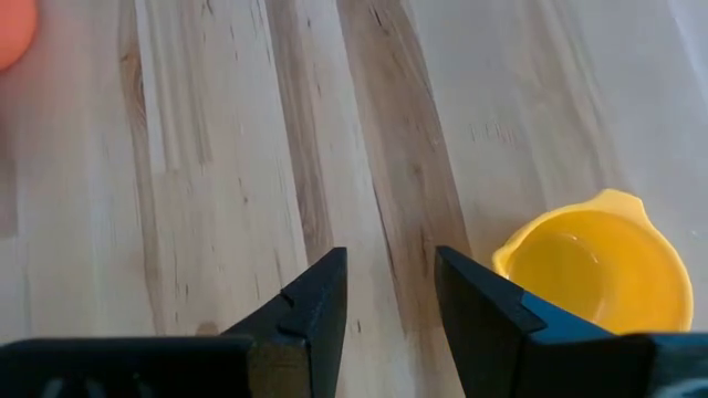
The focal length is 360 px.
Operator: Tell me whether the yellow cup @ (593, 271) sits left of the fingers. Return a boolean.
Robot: false
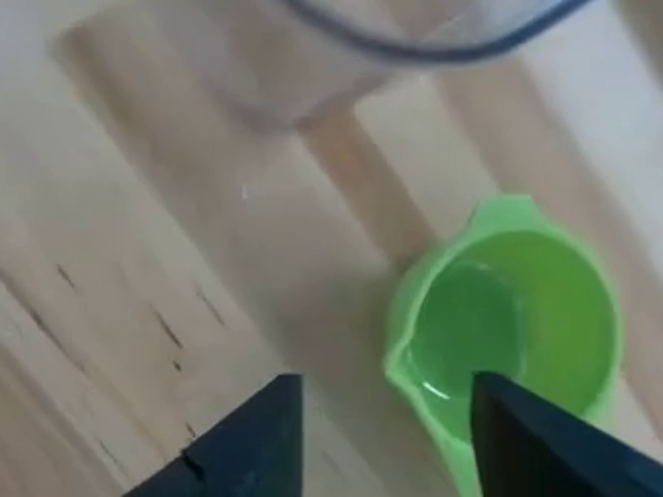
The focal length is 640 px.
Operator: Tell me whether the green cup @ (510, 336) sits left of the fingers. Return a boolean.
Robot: false
